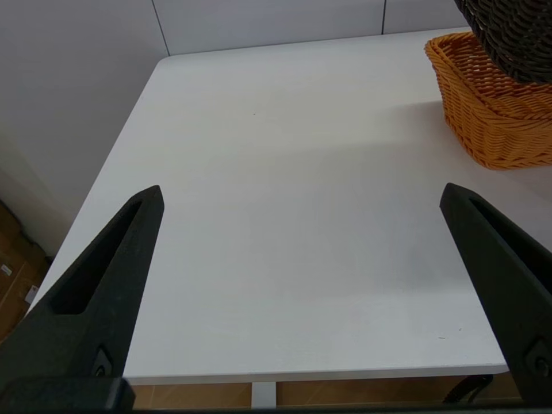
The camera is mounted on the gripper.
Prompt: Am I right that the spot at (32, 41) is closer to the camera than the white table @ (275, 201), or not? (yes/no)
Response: no

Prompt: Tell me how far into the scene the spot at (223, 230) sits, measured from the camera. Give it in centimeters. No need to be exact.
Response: 38 cm

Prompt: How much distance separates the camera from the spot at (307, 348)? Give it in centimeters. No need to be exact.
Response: 29 cm

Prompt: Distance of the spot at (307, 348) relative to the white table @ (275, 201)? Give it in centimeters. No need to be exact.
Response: 17 cm

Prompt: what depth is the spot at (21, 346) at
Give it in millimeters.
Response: 67 mm

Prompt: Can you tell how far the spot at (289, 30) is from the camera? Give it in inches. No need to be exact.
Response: 26 in

